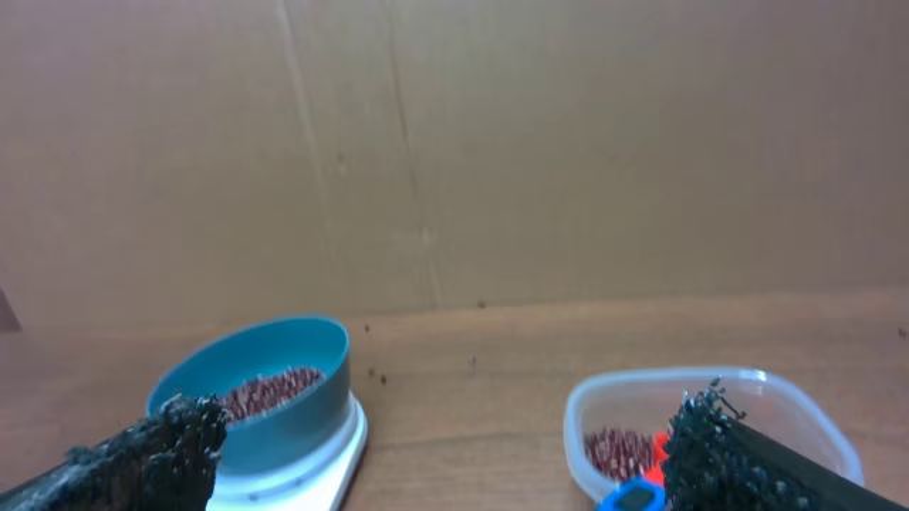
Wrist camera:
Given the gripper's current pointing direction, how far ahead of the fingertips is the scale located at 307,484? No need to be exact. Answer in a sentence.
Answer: Moving straight along its axis, the tool tip reaches the level of the scale located at 307,484 after 7 in.
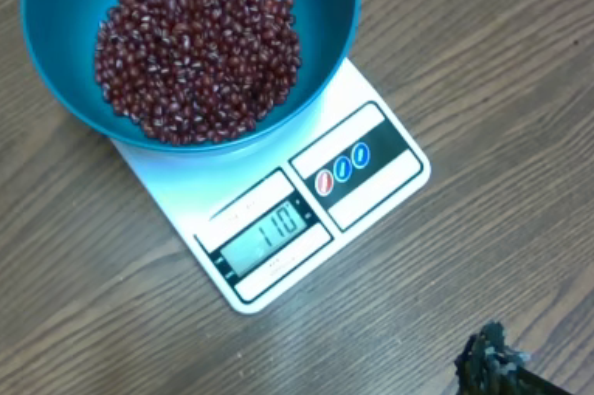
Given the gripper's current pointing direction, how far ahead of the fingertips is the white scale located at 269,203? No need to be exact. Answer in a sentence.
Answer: Moving straight along its axis, the tool tip reaches the level of the white scale located at 269,203 after 8 in.
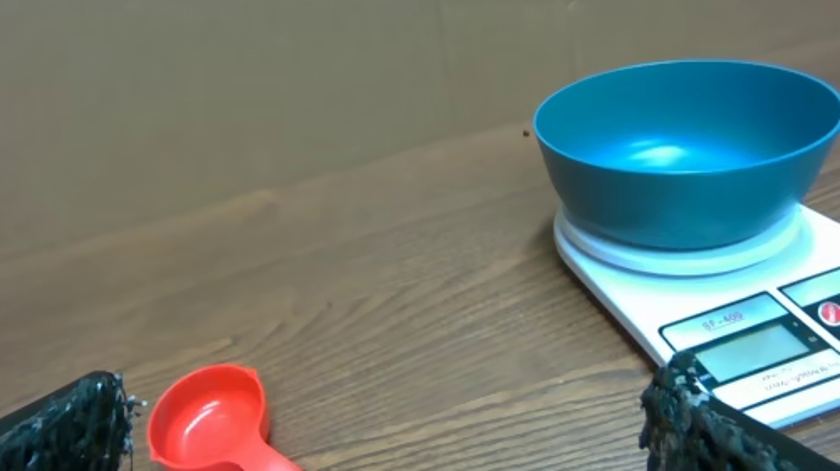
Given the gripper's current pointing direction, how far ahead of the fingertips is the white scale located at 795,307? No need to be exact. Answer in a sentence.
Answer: Moving straight along its axis, the tool tip reaches the level of the white scale located at 795,307 after 6 in.
